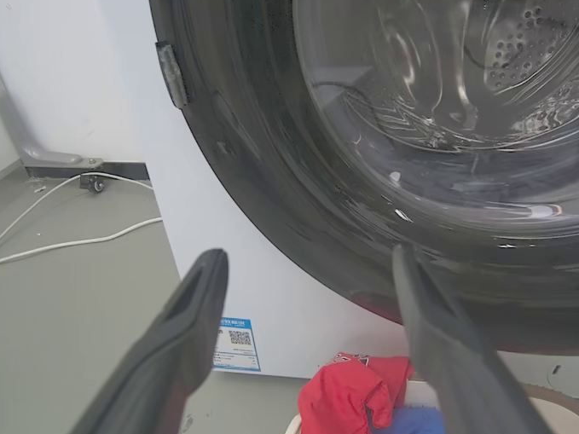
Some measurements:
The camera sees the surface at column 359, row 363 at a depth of 41 centimetres.
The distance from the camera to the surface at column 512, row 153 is 37 centimetres.
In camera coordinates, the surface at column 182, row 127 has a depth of 38 centimetres.
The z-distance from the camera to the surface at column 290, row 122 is 34 centimetres.
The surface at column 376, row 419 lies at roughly 40 centimetres from the camera.
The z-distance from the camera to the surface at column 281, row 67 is 32 centimetres.
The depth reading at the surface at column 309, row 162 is 35 centimetres.
